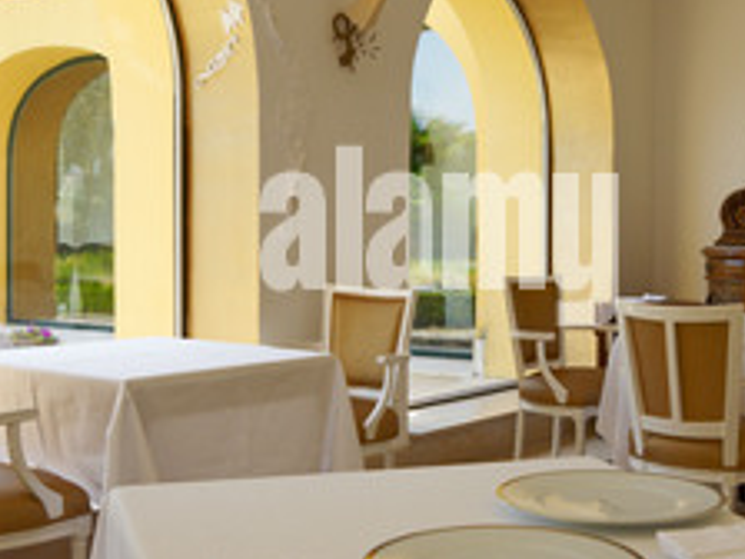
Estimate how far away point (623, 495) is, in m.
1.729
